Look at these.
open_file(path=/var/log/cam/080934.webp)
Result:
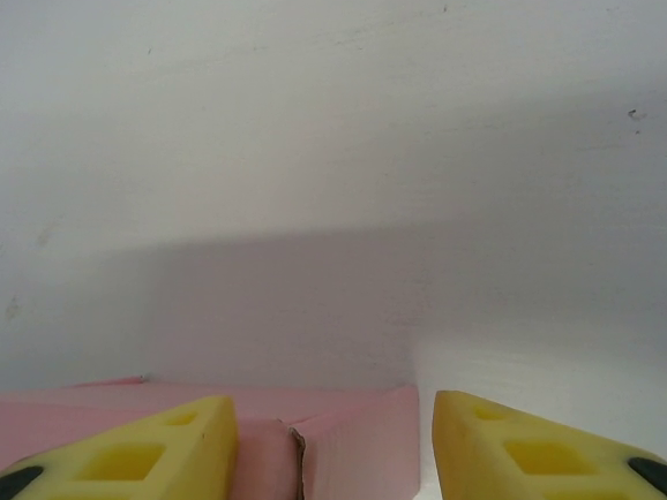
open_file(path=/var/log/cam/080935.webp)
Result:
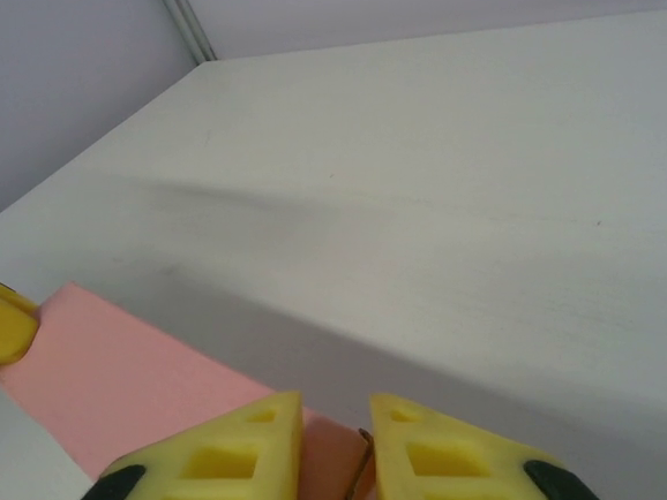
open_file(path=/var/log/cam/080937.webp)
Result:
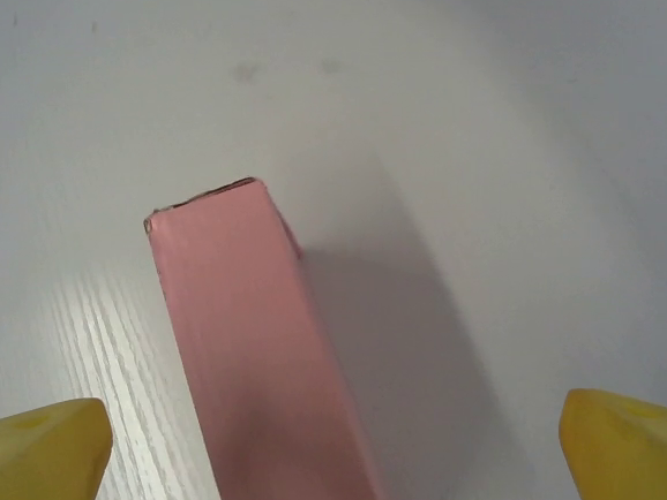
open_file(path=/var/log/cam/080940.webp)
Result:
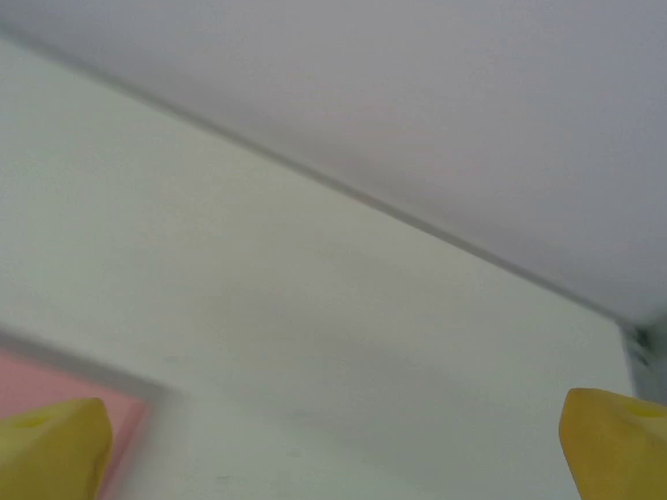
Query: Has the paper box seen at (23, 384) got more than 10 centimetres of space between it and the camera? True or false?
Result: True.
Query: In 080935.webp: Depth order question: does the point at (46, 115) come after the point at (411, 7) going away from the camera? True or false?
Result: True.
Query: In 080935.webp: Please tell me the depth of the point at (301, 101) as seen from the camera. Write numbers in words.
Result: Forty-nine centimetres.
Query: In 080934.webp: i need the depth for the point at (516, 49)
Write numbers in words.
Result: Nineteen centimetres.
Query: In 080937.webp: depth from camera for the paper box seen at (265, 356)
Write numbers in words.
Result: Thirteen centimetres.
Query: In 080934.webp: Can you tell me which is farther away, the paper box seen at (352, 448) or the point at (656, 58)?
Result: The point at (656, 58).
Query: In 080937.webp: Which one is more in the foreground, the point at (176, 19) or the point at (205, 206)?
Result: The point at (205, 206).
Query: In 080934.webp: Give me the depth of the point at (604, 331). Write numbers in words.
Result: Sixteen centimetres.
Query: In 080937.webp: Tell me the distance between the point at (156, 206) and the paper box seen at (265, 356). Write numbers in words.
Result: Sixteen centimetres.
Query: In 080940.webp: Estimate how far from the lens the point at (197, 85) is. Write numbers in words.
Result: Fifty centimetres.
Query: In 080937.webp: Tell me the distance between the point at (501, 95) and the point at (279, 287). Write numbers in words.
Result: Twenty centimetres.
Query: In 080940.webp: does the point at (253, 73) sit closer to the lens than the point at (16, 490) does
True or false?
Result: False.
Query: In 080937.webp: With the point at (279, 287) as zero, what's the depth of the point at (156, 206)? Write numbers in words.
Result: Twelve centimetres.
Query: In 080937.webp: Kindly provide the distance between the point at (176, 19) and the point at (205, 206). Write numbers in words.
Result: Twenty-one centimetres.
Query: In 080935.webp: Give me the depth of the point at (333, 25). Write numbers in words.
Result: Fifty-seven centimetres.
